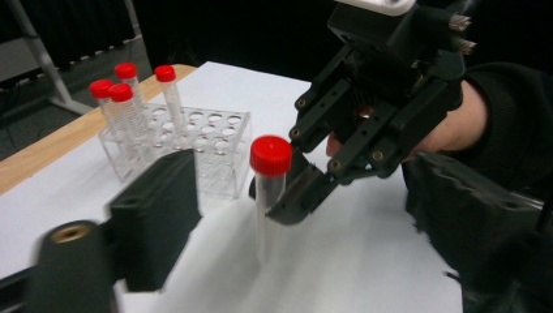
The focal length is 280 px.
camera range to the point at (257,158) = 14.1 cm
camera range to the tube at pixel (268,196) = 15.2 cm
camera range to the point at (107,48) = 221.6 cm
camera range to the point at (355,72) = 16.7 cm
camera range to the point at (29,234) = 29.7 cm
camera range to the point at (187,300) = 24.9 cm
